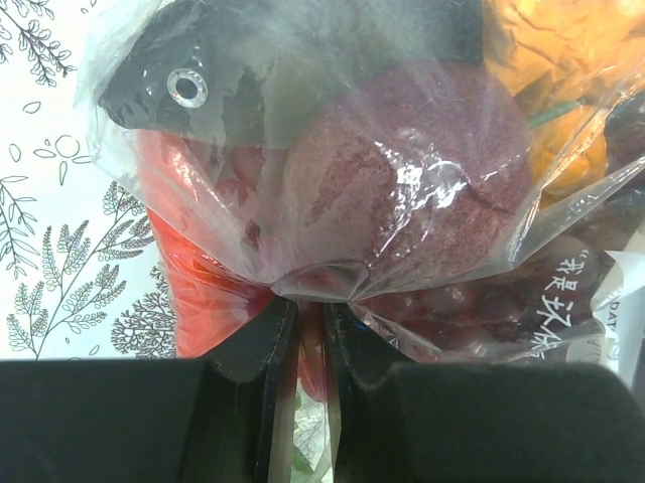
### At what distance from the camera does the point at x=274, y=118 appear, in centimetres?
Its depth is about 11.0 centimetres.

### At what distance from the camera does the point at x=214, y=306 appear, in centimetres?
Its depth is about 14.0 centimetres.

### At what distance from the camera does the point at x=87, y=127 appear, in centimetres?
Its depth is about 13.7 centimetres.

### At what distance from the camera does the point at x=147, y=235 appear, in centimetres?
Its depth is about 16.2 centimetres.

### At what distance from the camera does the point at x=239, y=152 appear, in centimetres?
Its depth is about 11.4 centimetres.

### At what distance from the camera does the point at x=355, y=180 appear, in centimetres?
Its depth is about 10.2 centimetres.

